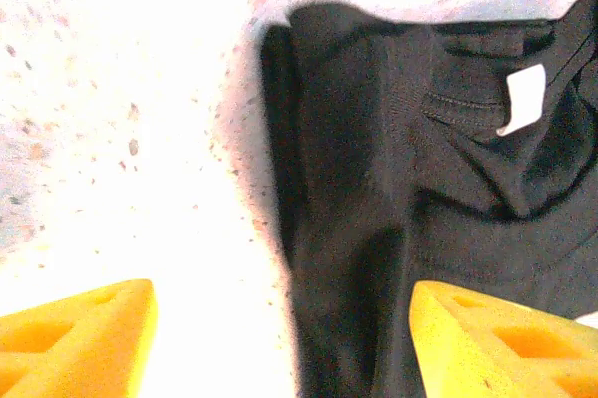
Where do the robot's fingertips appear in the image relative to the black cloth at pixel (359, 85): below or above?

below

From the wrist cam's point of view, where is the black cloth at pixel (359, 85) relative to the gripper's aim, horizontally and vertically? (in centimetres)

right 2.6; up 3.3

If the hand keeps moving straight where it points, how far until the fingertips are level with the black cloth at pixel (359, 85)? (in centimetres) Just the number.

6.6

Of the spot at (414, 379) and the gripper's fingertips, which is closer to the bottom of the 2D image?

the spot at (414, 379)

